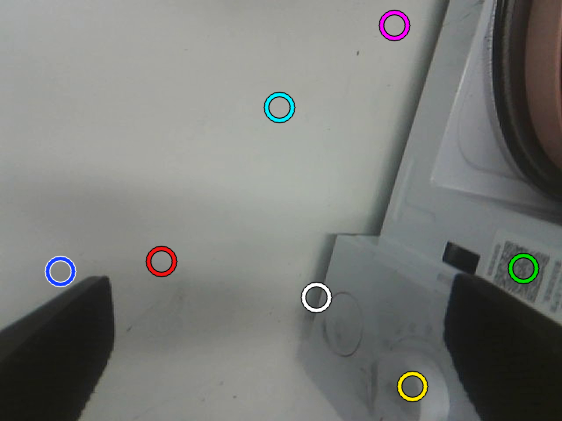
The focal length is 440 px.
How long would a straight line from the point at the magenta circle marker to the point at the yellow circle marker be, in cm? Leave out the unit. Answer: 21.2
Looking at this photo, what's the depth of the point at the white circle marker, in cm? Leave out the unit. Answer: 30.6
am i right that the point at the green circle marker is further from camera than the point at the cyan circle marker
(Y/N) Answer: N
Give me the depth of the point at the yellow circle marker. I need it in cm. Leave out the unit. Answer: 19.7
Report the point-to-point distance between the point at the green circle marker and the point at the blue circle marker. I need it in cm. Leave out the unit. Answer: 22.0
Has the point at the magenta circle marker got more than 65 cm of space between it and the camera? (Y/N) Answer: N
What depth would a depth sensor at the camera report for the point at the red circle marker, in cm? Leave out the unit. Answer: 25.3
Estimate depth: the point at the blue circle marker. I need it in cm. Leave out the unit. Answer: 23.1
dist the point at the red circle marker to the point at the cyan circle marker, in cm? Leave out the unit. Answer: 11.4
